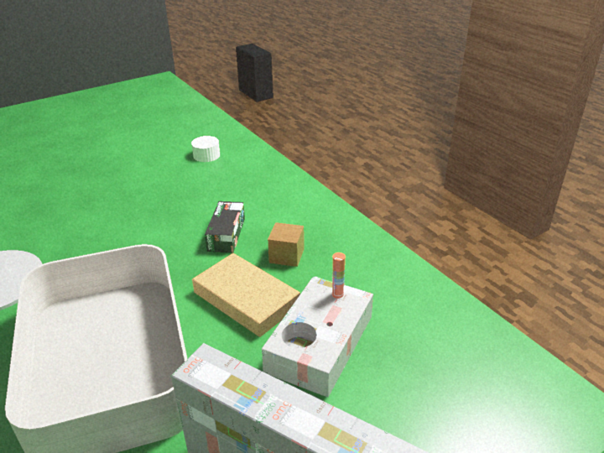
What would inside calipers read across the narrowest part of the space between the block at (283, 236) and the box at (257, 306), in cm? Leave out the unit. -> 2.9
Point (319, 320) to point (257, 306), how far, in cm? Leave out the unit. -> 6.8
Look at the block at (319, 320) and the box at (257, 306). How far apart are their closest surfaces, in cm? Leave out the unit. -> 0.7
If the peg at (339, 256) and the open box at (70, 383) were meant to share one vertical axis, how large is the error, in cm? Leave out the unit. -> 21.8
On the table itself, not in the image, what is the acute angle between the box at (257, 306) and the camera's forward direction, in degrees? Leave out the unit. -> 48
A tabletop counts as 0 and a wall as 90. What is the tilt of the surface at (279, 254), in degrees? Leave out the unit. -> 90
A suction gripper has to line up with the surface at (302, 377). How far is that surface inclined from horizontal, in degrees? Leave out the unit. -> 90
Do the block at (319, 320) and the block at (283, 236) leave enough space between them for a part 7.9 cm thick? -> No.
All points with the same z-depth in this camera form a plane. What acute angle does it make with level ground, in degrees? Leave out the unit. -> 55
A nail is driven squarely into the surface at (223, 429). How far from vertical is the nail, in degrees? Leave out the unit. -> 90
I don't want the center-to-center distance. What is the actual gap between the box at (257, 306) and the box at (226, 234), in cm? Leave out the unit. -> 2.4
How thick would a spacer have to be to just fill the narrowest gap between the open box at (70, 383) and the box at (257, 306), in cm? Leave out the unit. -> 2.2
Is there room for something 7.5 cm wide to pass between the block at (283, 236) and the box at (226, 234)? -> No.
